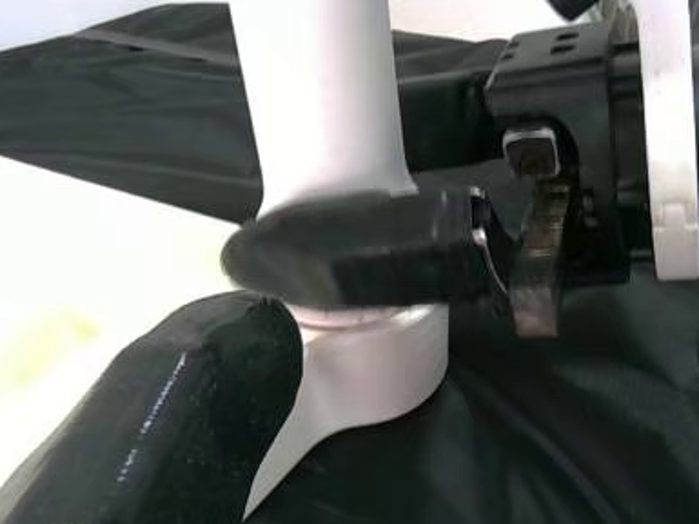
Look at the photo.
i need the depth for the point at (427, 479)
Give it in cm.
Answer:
about 19.5cm
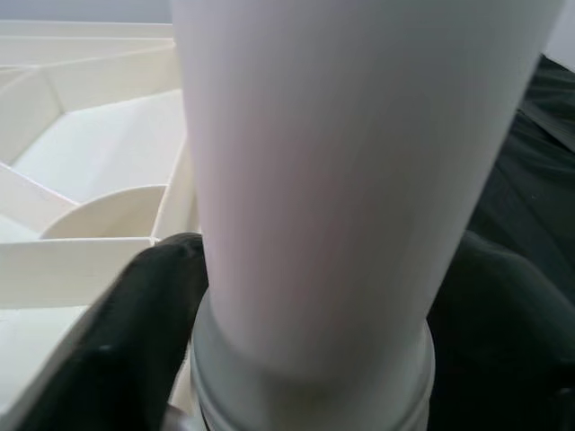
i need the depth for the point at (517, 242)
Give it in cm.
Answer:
about 18.7cm
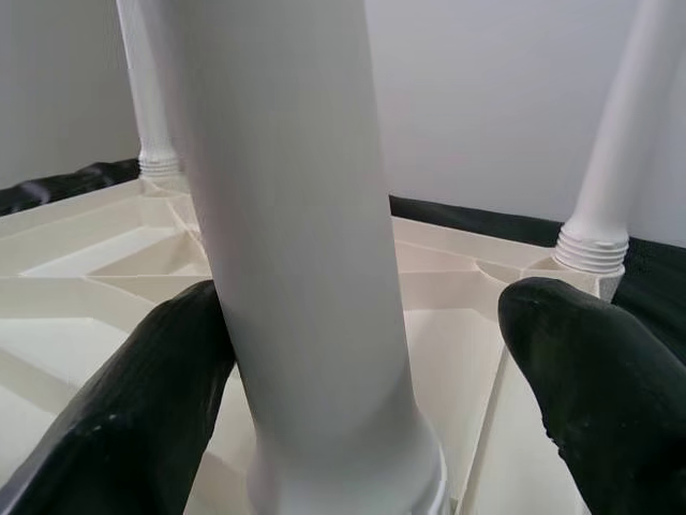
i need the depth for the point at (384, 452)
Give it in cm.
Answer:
about 8.7cm
